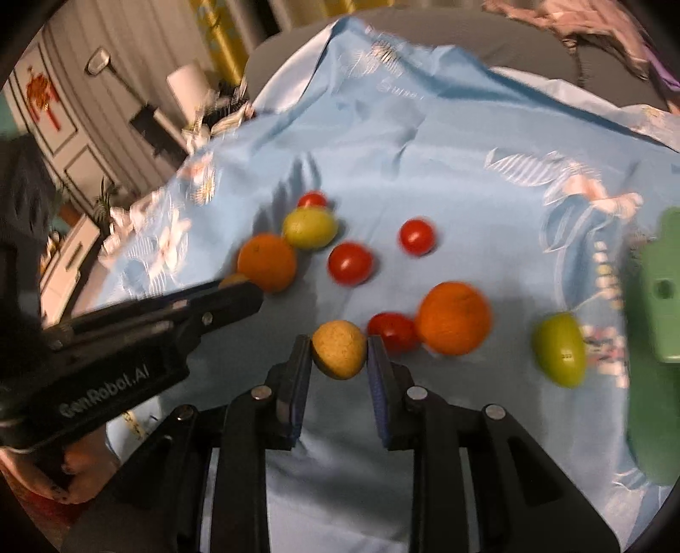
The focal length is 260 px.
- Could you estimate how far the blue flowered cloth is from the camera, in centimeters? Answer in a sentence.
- I'd say 17.8 cm.
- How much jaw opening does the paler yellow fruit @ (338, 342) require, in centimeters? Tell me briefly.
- About 2.3 cm across.
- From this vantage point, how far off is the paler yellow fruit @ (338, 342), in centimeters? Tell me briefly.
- Roughly 10.7 cm.
